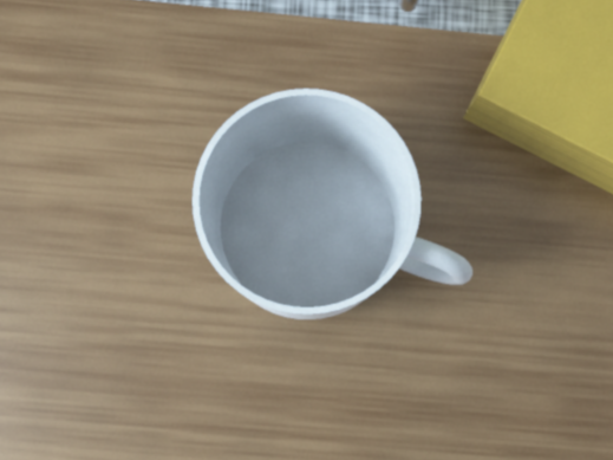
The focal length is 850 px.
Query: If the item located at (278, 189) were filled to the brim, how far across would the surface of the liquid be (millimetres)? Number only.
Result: 94
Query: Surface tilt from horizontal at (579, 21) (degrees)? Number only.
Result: 0
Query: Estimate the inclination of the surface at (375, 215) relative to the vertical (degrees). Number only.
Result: 90
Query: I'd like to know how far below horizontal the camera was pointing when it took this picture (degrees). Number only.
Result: 82
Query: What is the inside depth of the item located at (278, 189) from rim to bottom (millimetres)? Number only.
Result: 86
